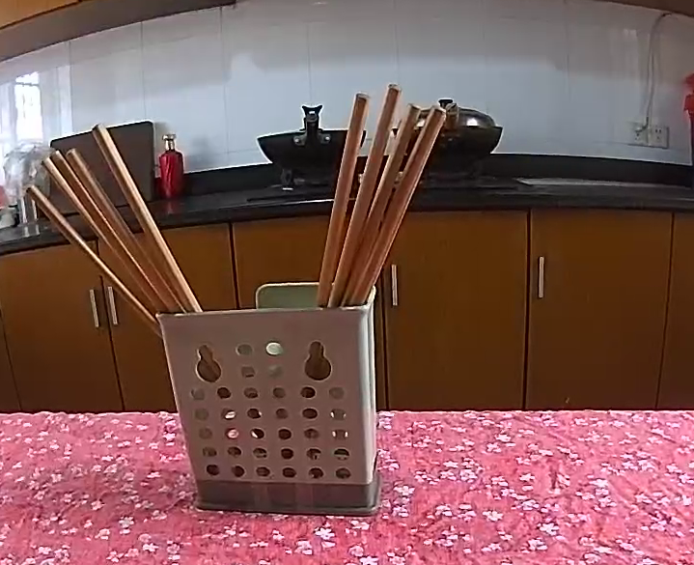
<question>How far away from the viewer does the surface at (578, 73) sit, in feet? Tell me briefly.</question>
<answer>Depth: 6.3 feet.</answer>
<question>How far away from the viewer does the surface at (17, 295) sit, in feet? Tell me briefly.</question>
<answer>Depth: 5.1 feet.</answer>
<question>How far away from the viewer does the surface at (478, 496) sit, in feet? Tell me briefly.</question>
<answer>Depth: 1.3 feet.</answer>
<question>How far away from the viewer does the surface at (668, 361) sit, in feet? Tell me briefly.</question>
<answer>Depth: 5.0 feet.</answer>
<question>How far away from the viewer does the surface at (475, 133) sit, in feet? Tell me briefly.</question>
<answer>Depth: 5.3 feet.</answer>
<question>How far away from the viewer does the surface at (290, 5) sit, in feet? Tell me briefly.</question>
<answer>Depth: 6.3 feet.</answer>
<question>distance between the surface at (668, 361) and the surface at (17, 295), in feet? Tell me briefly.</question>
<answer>Just about 6.2 feet.</answer>
